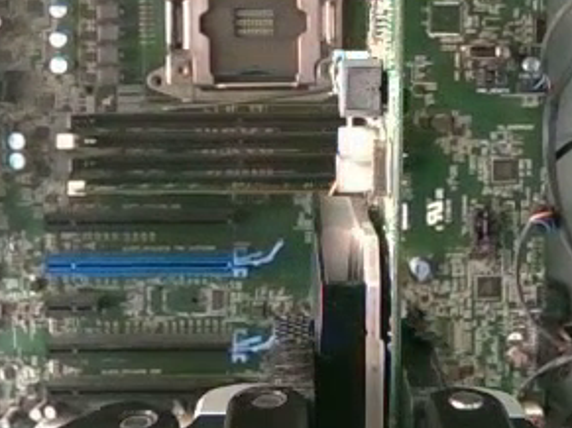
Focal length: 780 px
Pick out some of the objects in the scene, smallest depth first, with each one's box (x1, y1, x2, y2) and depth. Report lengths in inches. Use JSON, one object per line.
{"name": "blue pcie slot", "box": [45, 240, 285, 279], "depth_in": 14.4}
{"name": "black ram slot", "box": [71, 112, 338, 137], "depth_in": 14.6}
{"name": "black ram slot", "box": [77, 126, 336, 151], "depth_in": 14.7}
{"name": "black ram slot", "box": [71, 147, 334, 175], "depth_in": 14.7}
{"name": "black ram slot", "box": [47, 334, 230, 353], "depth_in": 14.8}

